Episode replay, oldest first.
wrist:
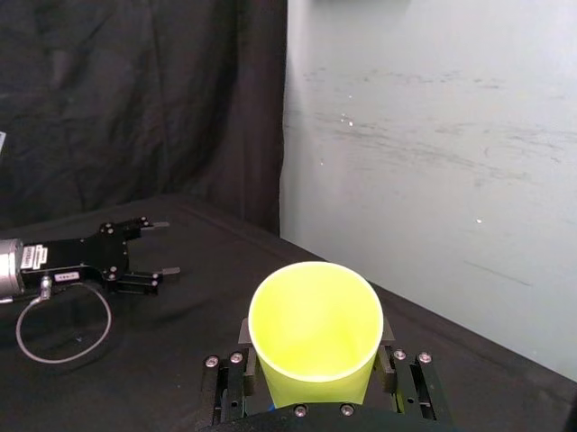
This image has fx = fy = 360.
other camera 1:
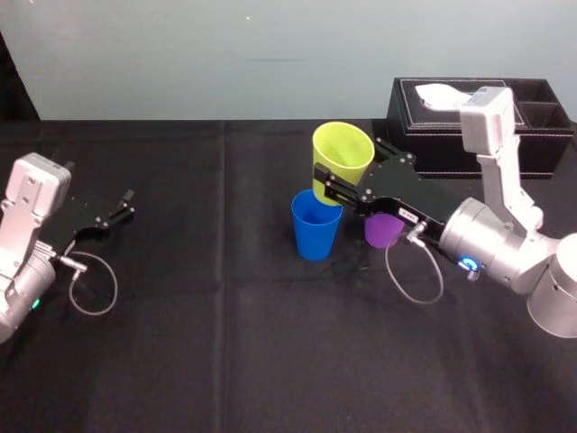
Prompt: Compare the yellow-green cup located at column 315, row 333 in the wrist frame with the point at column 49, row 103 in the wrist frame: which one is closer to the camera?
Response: the yellow-green cup located at column 315, row 333 in the wrist frame

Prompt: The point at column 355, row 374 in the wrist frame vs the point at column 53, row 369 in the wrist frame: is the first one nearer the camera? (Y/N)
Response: Y

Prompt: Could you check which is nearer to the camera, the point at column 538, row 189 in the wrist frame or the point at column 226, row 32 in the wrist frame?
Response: the point at column 538, row 189 in the wrist frame

